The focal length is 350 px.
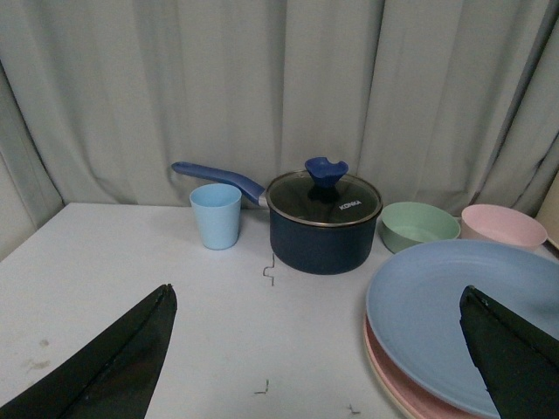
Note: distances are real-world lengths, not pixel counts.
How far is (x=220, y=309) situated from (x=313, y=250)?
0.468ft

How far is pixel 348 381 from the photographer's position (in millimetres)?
351

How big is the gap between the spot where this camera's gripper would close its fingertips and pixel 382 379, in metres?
0.285

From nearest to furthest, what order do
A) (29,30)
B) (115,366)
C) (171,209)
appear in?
(115,366) → (29,30) → (171,209)

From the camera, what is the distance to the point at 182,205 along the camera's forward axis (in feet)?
2.108

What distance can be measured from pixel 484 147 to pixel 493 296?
24.6 cm

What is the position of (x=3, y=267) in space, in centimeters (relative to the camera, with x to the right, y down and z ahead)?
(-39.9, 7.7, 50.0)

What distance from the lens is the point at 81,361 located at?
6.9 centimetres

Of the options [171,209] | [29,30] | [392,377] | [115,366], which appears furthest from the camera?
[171,209]

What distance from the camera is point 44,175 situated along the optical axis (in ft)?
1.956

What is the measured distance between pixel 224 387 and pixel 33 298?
0.294m

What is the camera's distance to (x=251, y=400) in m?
0.335

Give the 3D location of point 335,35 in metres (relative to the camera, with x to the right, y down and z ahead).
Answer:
(0.075, -0.238, 0.460)

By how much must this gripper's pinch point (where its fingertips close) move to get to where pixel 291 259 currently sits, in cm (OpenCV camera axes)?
(0.8, 4.3, 40.0)

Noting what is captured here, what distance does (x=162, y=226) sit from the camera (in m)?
0.593

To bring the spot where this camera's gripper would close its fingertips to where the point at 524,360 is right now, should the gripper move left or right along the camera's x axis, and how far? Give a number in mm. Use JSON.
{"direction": "right", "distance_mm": 45}

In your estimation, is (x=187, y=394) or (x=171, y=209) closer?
(x=187, y=394)

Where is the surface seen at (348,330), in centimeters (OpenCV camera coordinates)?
(8.0, 13.5, 40.7)

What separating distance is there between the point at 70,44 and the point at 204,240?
0.335 meters

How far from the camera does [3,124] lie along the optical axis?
1.660 feet

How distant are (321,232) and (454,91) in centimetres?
29.3

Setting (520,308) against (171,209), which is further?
(171,209)

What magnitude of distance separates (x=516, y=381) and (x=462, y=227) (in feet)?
1.731

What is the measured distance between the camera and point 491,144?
1.769 ft

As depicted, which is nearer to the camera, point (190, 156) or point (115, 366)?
point (115, 366)

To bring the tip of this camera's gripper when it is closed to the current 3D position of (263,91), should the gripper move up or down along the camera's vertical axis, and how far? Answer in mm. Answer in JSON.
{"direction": "up", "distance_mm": 201}

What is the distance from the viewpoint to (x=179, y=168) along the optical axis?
57.6 centimetres
